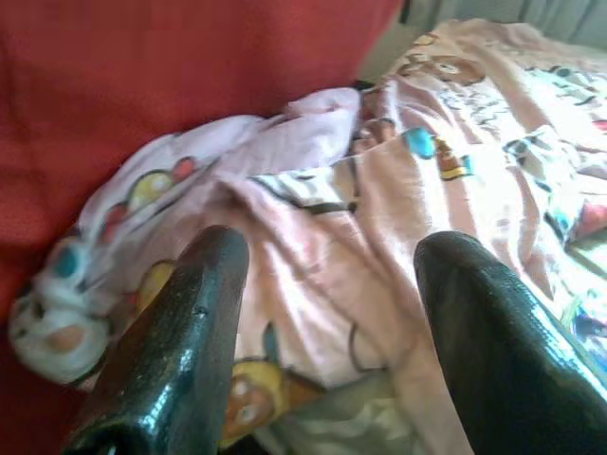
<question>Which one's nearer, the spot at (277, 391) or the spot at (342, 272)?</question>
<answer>the spot at (277, 391)</answer>
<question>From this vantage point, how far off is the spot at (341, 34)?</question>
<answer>approximately 22.1 in</answer>
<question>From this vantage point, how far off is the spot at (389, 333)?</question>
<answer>approximately 13.0 in</answer>
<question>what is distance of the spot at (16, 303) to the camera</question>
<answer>approximately 13.3 in</answer>
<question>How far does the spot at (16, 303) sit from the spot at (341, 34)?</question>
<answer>approximately 20.5 in</answer>
